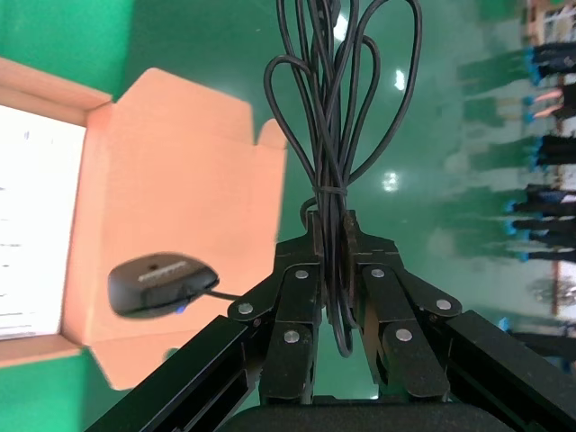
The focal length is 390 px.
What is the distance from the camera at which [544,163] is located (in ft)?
15.061

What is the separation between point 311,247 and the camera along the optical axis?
134mm

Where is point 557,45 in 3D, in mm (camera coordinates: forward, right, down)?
(4419, 3156, -1998)

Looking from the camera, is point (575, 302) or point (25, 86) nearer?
point (25, 86)

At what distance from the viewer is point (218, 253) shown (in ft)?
1.587

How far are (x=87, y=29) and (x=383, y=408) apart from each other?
0.494 m

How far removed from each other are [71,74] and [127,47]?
0.253ft

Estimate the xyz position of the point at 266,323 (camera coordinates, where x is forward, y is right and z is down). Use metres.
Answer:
(0.104, -0.005, 0.028)

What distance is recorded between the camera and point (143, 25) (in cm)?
48.2

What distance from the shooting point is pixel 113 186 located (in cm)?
40.1

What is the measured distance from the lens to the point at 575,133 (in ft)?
14.477

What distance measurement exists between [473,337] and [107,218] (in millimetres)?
379

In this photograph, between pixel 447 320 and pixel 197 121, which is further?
pixel 197 121

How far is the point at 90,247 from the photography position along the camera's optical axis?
1.293 feet

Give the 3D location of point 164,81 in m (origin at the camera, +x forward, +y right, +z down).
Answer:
(0.428, -0.132, -0.144)

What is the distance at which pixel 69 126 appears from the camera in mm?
419

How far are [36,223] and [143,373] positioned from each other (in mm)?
185

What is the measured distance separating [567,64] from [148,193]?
5.490 m

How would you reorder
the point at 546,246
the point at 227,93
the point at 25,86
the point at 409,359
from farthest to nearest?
the point at 546,246 > the point at 227,93 > the point at 25,86 > the point at 409,359

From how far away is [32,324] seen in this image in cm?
38.9

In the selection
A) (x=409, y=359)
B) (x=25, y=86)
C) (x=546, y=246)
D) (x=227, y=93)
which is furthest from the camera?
(x=546, y=246)

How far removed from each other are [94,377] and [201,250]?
7.00 inches

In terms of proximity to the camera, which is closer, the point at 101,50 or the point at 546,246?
the point at 101,50
